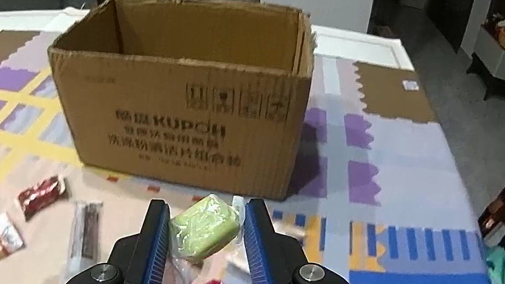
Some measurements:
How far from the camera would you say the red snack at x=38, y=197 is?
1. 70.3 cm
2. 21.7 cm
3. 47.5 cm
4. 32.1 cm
4.
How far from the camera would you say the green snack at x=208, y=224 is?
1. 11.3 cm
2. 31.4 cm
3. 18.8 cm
1.
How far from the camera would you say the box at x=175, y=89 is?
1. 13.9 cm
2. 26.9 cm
2.
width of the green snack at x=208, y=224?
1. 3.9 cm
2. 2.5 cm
2.
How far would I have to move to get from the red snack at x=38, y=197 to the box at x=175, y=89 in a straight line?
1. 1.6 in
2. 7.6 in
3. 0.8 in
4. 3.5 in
2.
